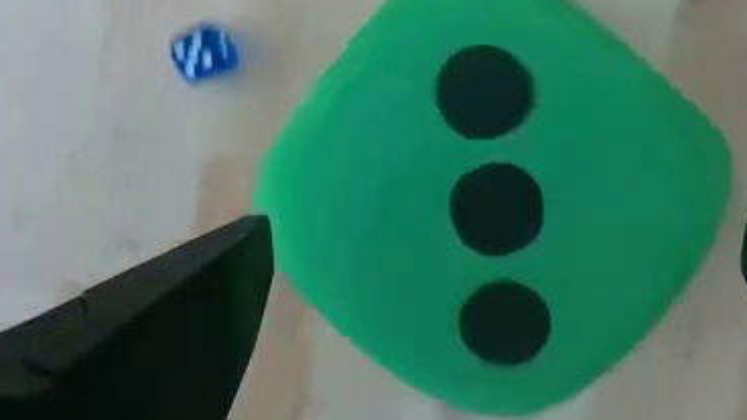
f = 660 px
**How far left or right of the fingertips is the green die?**
left 0.2 cm

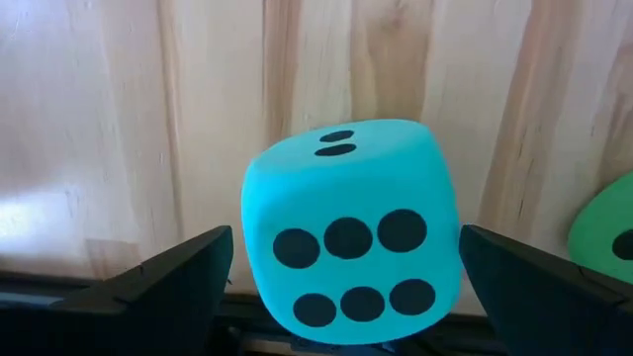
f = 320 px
**How far left or right of the fingertips is the teal die?**
right 0.1 cm

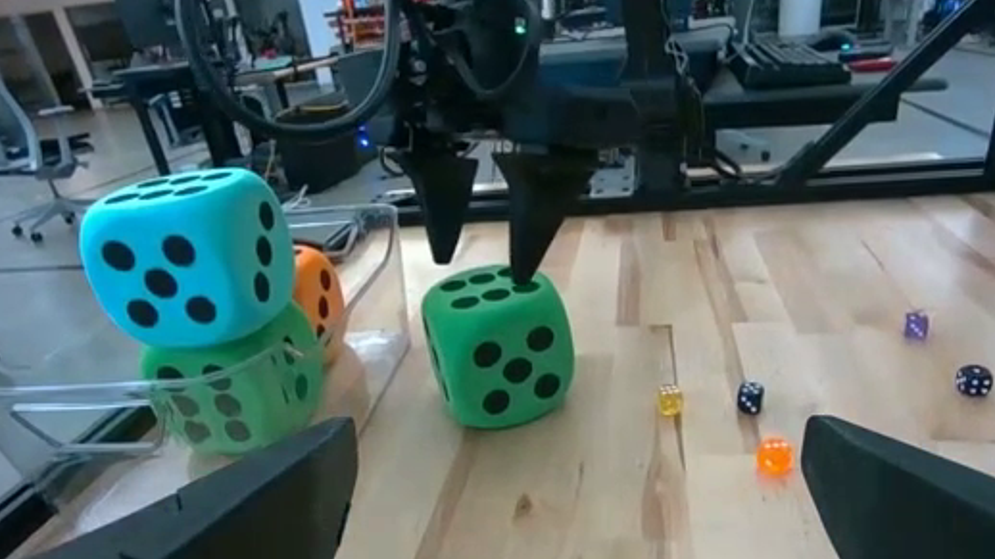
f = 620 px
**How far left or right of the fingertips is the teal die located at x=187, y=258?**
left 18.1 cm

